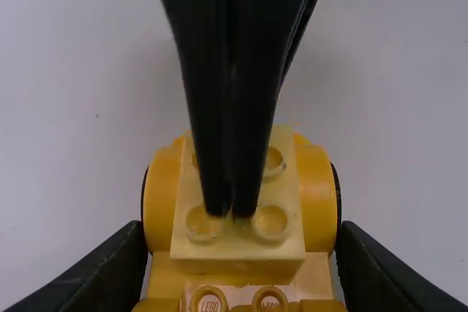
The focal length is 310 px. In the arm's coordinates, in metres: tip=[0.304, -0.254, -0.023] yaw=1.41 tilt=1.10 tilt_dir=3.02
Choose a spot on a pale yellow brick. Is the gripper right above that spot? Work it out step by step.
Pale yellow brick: pixel (239, 250)
Spot straight below the gripper: (238, 239)
Offset right in the image ≈ 0.002 m
Offset up in the image ≈ -0.010 m
Image right, in the arm's axes = (cos(yaw), sin(yaw)) = (cos(1.41), sin(1.41)) = (0.160, 0.987)
Image up, in the arm's axes = (-sin(yaw), cos(yaw)) = (-0.987, 0.160)
Move = offset right × image right + offset up × image up = 0.002 × (0.160, 0.987) + (-0.010) × (-0.987, 0.160) = (0.010, 0.000) m
New position = tip + move = (0.304, -0.254) + (0.010, 0.000) = (0.314, -0.254) m
Distance to move = √(0.010² + 0.000²) = 0.010 m
Lined up (within 0.02 m)? 0.010 < 0.02, so yes
